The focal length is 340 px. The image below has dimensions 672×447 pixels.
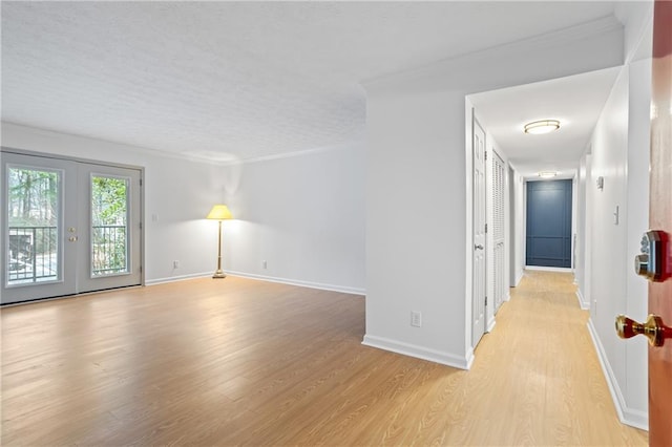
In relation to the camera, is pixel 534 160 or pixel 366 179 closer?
pixel 366 179

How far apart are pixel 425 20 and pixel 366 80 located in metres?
0.92

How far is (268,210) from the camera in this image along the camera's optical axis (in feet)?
20.8

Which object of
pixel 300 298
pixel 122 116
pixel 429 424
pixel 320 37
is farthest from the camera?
pixel 300 298

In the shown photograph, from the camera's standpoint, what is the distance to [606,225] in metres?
2.56

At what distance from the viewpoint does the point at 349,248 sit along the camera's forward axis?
17.6 feet

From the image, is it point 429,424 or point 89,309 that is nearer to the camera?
point 429,424

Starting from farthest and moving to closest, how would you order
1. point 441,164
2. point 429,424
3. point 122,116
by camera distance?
1. point 122,116
2. point 441,164
3. point 429,424

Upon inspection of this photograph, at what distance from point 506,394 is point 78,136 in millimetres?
6035

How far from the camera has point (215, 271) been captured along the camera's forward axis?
22.4 ft

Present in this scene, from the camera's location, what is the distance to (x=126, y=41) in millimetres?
2289

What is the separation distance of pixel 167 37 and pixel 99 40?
488 mm

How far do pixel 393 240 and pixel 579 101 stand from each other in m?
1.83

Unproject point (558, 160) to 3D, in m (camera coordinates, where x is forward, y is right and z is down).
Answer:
(4.99, 3.30, -0.94)

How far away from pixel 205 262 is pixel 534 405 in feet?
19.7

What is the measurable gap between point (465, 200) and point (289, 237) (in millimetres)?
3963

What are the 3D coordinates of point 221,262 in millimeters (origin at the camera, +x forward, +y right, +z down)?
(6766, -2318, 794)

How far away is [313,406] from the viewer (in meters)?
2.04

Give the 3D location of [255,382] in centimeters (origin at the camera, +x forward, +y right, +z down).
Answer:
(232, -56, 110)

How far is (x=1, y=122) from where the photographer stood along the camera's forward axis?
4184 mm

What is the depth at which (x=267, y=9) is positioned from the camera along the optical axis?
6.37 feet

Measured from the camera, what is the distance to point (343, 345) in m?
3.01

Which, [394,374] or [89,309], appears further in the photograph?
[89,309]
